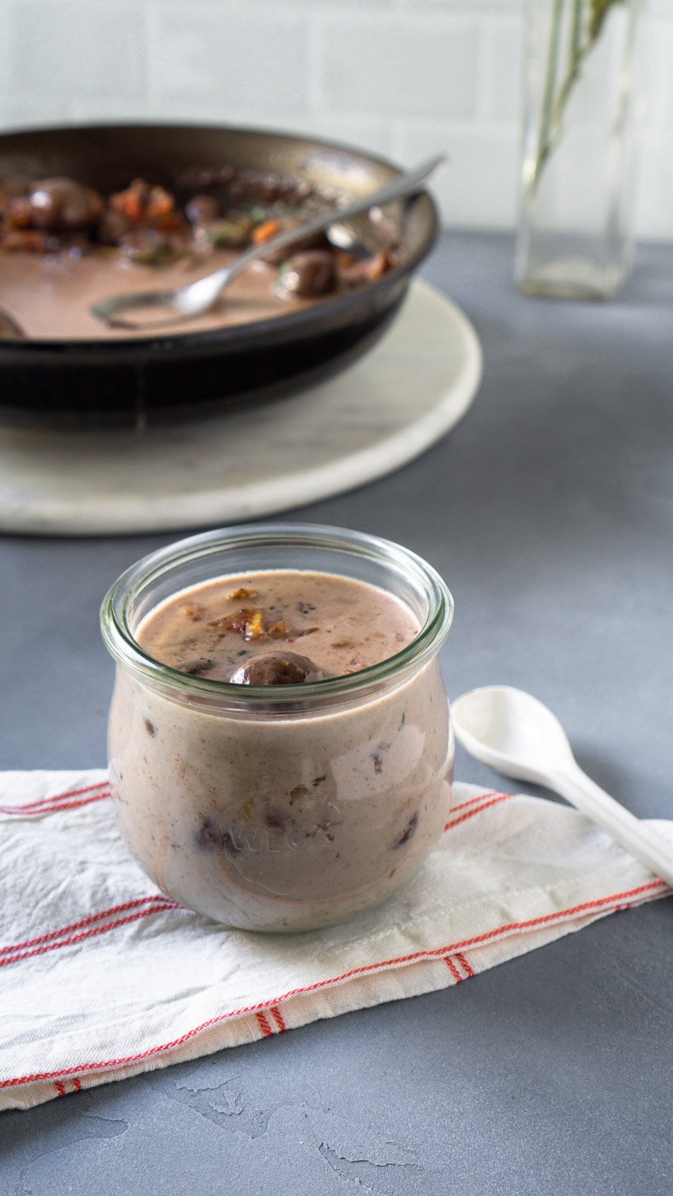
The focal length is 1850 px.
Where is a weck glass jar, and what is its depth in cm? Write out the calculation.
Position in the image: (280, 747)
Endpoints: (280, 524), (280, 930)
Apparent size = 930 − 524 = 406 px
Physical size ≈ 11.3 cm
Distance from the camera = focal length × physical size / apparent size = 1850 × 11.3 / 406 = 51.5 cm
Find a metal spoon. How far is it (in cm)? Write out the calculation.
Position in the image: (223, 276)
Endpoints: (108, 324), (446, 159)
Apparent size = √((446 − 108)² + (324 − 159)²) = 376 px
Physical size ≈ 18.4 cm
Distance from the camera = focal length × physical size / apparent size = 1850 × 18.4 / 376 = 90.5 cm
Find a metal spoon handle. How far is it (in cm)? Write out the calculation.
Position in the image: (339, 214)
Endpoints: (212, 276), (444, 161)
Apparent size = √((444 − 212)² + (276 − 161)²) = 259 px
Physical size ≈ 12.6 cm
Distance from the camera = focal length × physical size / apparent size = 1850 × 12.6 / 259 = 90.0 cm
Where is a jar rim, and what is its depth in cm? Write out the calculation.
Position in the image: (259, 540)
Endpoints: (101, 619), (453, 607)
Apparent size = √((453 − 101)² + (619 − 607)²) = 352 px
Physical size ≈ 10.1 cm
Distance from the camera = focal length × physical size / apparent size = 1850 × 10.1 / 352 = 53.1 cm
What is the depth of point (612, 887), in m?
0.551
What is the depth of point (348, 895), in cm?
52.1
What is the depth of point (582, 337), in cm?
99.7
